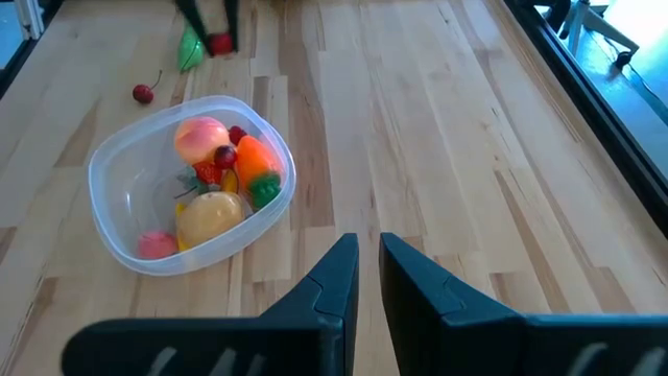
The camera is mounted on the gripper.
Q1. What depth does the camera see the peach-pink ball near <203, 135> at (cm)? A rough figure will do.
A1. around 33 centimetres

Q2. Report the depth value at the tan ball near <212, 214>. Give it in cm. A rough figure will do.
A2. around 29 centimetres

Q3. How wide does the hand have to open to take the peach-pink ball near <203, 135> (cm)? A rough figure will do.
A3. around 5 centimetres

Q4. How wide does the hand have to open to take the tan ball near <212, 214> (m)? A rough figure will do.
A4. around 0.04 metres

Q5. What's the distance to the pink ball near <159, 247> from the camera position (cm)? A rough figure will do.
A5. around 29 centimetres

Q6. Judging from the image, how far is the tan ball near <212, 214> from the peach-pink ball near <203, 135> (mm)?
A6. around 93 millimetres

